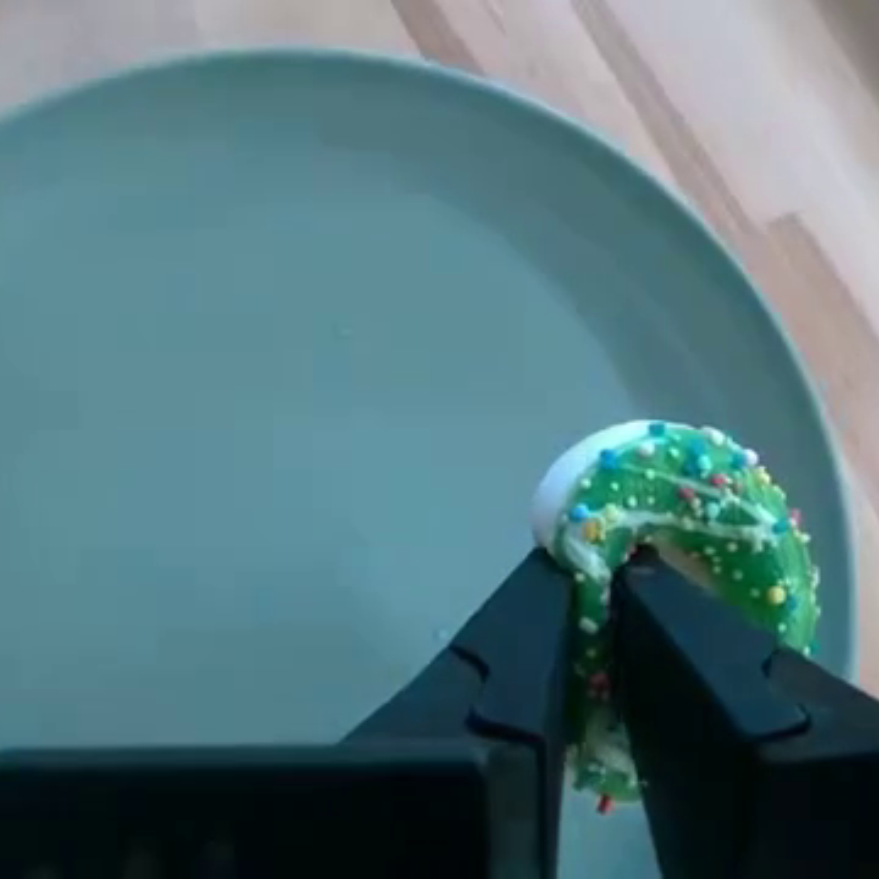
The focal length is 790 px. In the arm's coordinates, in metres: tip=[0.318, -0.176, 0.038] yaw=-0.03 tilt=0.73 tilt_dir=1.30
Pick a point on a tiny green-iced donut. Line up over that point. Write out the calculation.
Tiny green-iced donut: pixel (697, 543)
Where the gripper would land: (520, 623)
Error right in the picture ~ 0.011 m
Error up in the picture ~ 0.003 m
Picture right, in the arm's axes = (cos(yaw), sin(yaw)) = (cos(-0.03), sin(-0.03)) = (1.000, -0.030)
Picture up, in the arm's axes = (-sin(yaw), cos(yaw)) = (0.030, 1.000)
Move = error right * picture right + error up * picture up = 0.011 * (1.000, -0.030) + 0.003 * (0.030, 1.000) = (0.011, 0.003) m
Goal = tip + move = (0.318, -0.176) + (0.011, 0.003) = (0.329, -0.173) m
Length of the move = sqrt(0.011**2 + 0.003**2) = 0.011 m
Already lined up (within 0.02 m)? 0.011 < 0.02, so yes
